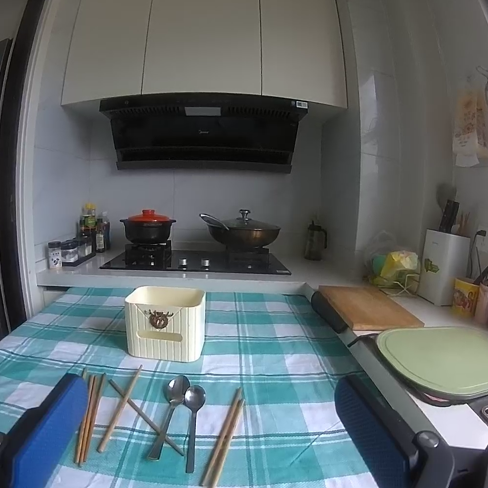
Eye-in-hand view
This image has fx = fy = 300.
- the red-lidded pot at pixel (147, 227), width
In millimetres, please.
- Somewhere near 206 millimetres.
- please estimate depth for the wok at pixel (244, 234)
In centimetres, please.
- 118.9 centimetres from the camera.
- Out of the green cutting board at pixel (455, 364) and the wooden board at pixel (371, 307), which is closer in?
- I'd say the green cutting board.
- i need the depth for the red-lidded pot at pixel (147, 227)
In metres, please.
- Maybe 1.244 metres.
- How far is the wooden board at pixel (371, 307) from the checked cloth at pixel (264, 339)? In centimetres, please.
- approx 31.0 centimetres
